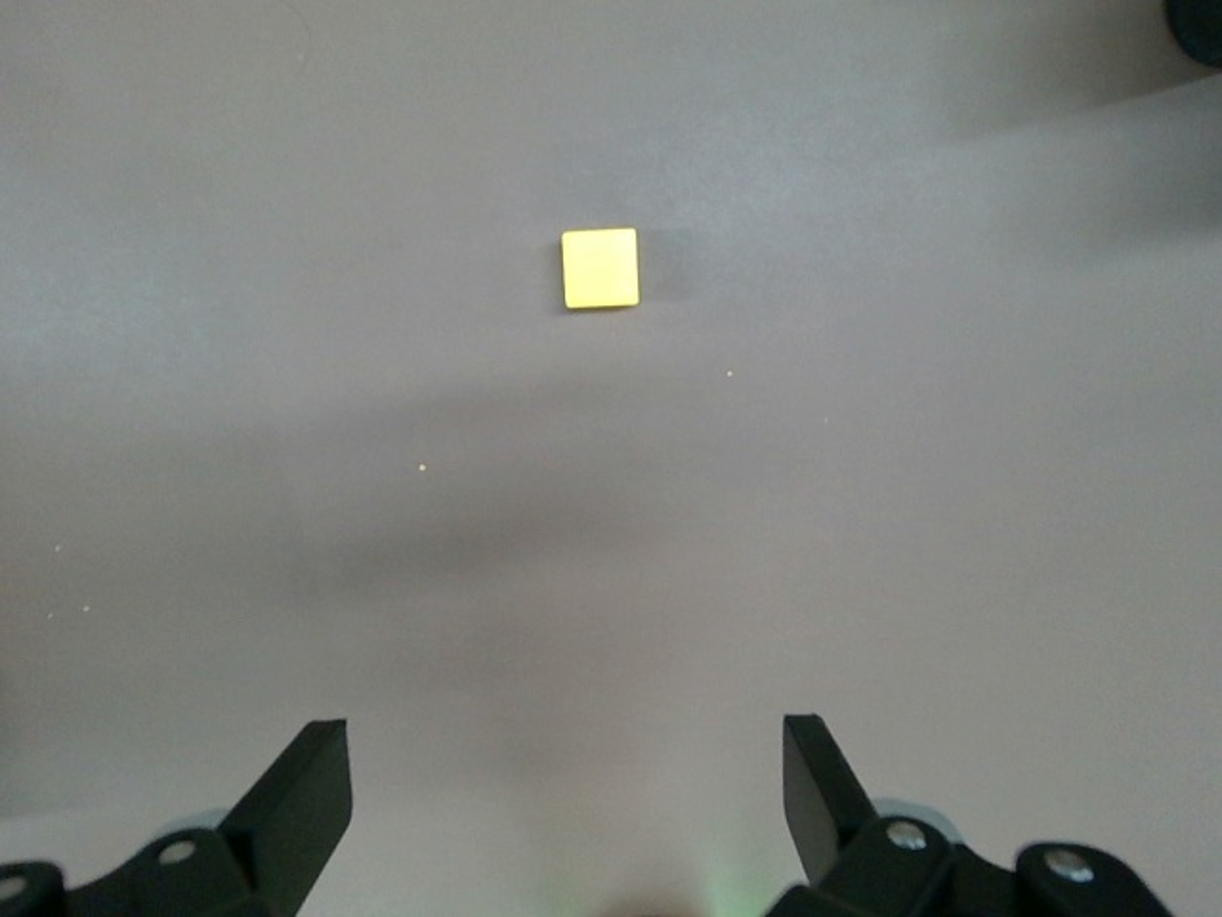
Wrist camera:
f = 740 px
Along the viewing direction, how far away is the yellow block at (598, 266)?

49.1 cm.

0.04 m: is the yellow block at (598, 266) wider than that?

Yep.

